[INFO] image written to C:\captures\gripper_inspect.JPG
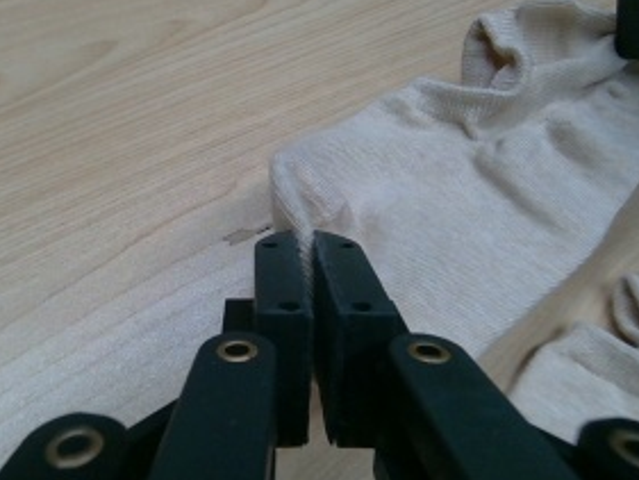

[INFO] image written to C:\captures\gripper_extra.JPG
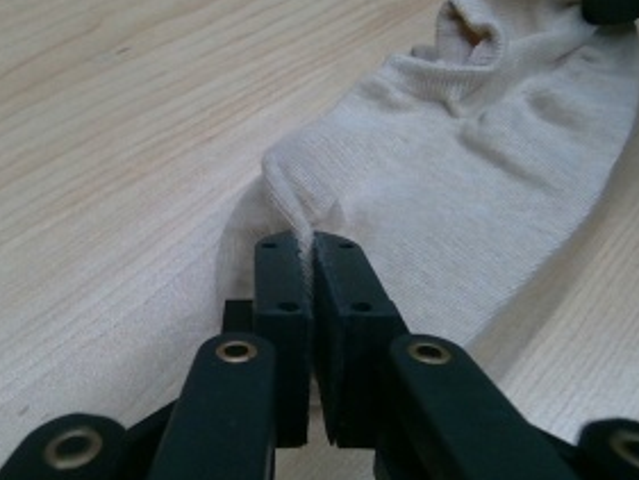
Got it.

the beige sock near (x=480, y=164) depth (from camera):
170 millimeters
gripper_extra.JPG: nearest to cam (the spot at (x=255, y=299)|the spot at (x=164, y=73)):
The spot at (x=255, y=299)
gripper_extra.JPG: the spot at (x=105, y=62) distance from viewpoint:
189 millimeters
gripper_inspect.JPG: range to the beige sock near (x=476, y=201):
155 millimeters
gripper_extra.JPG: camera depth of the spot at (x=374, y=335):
80 millimeters
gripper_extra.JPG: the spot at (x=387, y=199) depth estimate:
152 millimeters
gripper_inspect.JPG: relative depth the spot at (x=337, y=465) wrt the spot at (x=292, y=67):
-91 millimeters
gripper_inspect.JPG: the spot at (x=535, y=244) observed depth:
144 millimeters
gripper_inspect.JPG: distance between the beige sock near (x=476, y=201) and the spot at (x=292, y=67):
108 millimeters
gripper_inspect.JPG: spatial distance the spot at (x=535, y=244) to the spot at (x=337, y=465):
80 millimeters
